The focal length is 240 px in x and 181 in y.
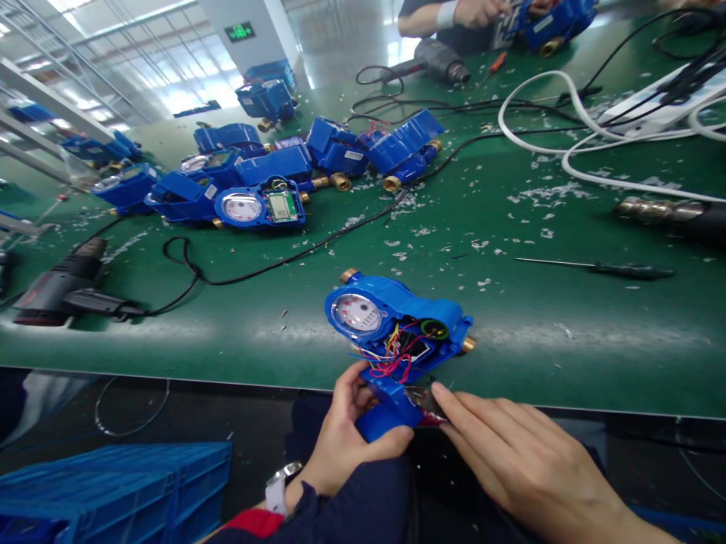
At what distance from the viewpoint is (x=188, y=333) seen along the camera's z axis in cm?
37.2

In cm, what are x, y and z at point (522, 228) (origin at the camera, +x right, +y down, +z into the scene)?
(24.3, -8.8, 37.4)

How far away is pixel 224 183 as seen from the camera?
1.527 feet

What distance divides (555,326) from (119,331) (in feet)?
2.22

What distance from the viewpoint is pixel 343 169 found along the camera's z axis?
46.7 cm

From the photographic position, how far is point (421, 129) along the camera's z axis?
1.356ft

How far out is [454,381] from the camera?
0.900ft

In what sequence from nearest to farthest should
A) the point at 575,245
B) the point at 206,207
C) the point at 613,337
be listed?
the point at 613,337
the point at 575,245
the point at 206,207

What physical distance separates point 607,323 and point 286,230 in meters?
0.51

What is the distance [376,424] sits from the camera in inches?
8.68

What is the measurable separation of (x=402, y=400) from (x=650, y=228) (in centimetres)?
44.7

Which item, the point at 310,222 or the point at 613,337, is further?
the point at 310,222

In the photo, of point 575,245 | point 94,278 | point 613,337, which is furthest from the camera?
point 94,278

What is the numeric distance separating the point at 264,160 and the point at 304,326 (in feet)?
1.32

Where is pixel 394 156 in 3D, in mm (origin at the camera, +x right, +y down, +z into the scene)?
(53, -263, 410)

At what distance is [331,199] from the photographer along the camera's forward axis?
500 mm

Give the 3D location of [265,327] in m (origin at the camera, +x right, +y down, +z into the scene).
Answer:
(-0.150, 0.113, 0.354)

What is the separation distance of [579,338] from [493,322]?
9.0 centimetres

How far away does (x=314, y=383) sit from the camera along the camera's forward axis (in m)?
0.30

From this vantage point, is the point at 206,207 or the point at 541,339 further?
the point at 206,207

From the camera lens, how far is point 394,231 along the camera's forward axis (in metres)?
0.41

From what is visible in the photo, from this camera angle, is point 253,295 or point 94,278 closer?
point 253,295

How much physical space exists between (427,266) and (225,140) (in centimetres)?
60.2
